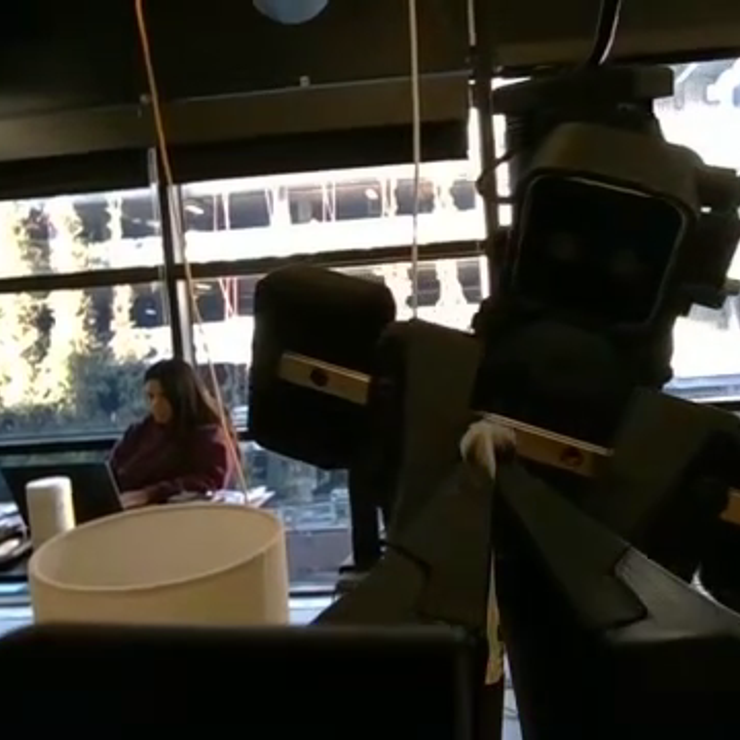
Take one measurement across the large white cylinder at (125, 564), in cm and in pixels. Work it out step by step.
Physical size: about 15.2 cm
Edge pixels: (29, 564), (286, 564)
Size in the image = 286 - 29 = 257 px
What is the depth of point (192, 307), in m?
3.29
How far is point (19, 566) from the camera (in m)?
1.80
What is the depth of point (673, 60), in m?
3.06
